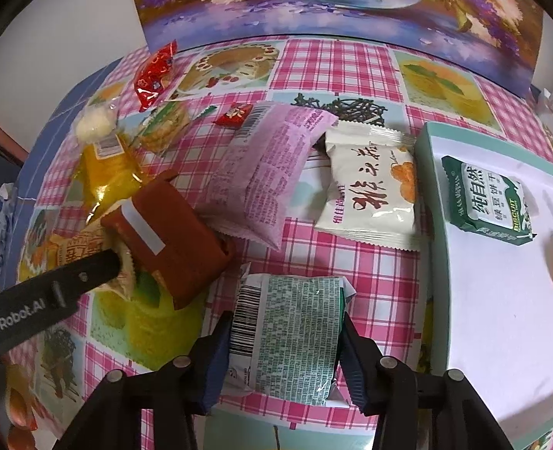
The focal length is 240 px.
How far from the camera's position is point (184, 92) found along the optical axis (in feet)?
0.719

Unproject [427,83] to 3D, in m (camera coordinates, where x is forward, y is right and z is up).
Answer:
(0.178, 0.152, 0.154)

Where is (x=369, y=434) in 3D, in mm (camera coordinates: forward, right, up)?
(90, 55, -120)

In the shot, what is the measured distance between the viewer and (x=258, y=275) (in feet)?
0.361

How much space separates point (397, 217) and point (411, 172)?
0.033 m

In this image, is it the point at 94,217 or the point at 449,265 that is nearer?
the point at 449,265

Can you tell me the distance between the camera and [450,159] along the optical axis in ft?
0.412

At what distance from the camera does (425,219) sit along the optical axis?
13.0cm

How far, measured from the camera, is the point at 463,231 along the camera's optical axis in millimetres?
121

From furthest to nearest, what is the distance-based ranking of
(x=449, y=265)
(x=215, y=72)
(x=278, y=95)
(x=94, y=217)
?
1. (x=215, y=72)
2. (x=278, y=95)
3. (x=94, y=217)
4. (x=449, y=265)

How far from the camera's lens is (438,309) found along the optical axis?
0.098 meters

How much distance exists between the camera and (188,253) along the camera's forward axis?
120 millimetres

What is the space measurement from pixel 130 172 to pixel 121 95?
236 millimetres

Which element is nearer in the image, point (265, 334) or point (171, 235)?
point (265, 334)

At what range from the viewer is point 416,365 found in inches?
3.99

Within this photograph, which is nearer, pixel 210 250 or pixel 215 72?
pixel 210 250

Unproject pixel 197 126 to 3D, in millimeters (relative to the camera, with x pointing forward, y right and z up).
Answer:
(194, -70, 90)

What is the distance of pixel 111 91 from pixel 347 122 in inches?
15.11

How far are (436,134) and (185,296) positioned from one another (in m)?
0.190

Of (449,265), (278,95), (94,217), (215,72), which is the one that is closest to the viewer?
(449,265)

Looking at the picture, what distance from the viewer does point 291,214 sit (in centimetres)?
14.7

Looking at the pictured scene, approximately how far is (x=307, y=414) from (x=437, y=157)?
19.2cm

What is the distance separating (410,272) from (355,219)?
0.048m
